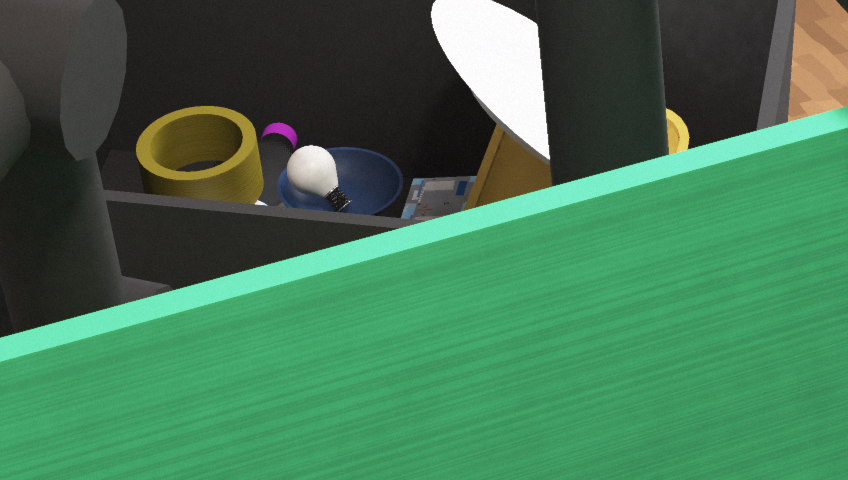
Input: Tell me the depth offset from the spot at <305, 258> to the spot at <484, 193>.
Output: 0.83 meters
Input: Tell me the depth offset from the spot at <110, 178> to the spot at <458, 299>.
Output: -0.98 meters
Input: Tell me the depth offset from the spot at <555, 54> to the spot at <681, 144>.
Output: 0.55 meters
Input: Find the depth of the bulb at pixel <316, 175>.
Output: 2.58 meters
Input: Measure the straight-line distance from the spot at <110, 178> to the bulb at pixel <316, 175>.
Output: 0.33 meters
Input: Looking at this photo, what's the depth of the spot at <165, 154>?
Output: 2.68 meters
